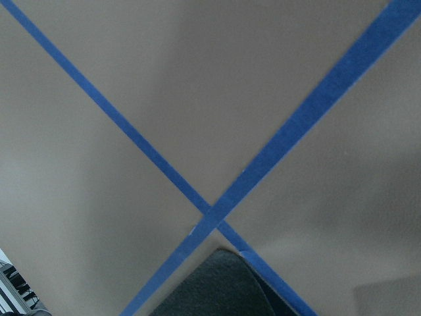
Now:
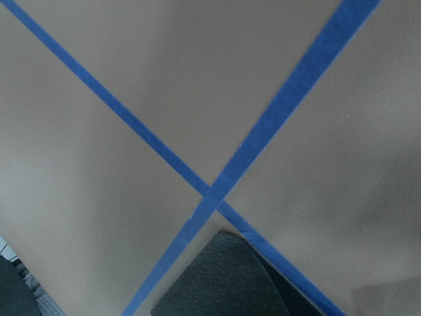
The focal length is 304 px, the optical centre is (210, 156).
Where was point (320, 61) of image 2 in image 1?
[321, 103]
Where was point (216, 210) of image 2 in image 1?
[215, 228]
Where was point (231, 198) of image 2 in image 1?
[231, 219]
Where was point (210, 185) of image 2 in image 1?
[212, 205]
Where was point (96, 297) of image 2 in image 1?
[88, 304]
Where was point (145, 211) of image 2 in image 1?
[145, 225]
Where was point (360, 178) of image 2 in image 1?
[354, 210]
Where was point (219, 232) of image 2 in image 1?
[217, 249]
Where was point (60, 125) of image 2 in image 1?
[64, 136]
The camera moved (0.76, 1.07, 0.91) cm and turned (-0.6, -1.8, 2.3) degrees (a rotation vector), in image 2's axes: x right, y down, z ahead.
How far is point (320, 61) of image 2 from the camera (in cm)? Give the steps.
Match in image 1: (321, 103)
Lens distortion: small
Without the rotation = (321, 103) rotated by (0.6, 1.8, -2.3) degrees = (330, 94)
Shift in y = 94 - 61 = 33 px
Pixels from centre = 94 - 156 = -62 px
Depth = (focal length × move down - pixels from centre × move ahead) / shift = (304 × 1.07 - (-62) × 0.91) / 33 = (325.28 - (-56.42)) / 33 = 381.7 / 33 = 11.6 cm
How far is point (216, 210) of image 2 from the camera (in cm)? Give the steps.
Match in image 1: (215, 228)
Lens distortion: small
Without the rotation = (215, 228) rotated by (0.6, 1.8, -2.3) degrees = (227, 224)
Shift in y = 224 - 210 = 14 px
Pixels from centre = 224 - 156 = 68 px
Depth = (focal length × move down - pixels from centre × move ahead) / shift = (304 × 1.07 - 68 × 0.91) / 14 = (325.28 - 61.88) / 14 = 263.4 / 14 = 18.8 cm
